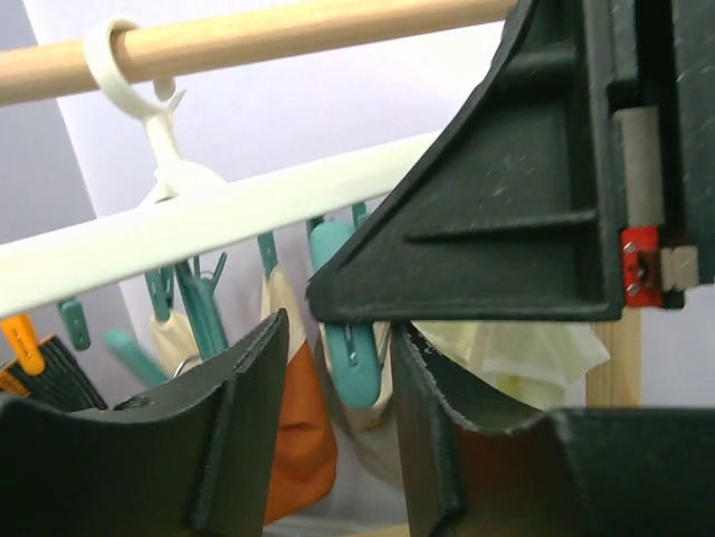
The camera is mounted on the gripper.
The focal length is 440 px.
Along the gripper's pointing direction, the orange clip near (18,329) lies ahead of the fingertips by 105 millimeters.
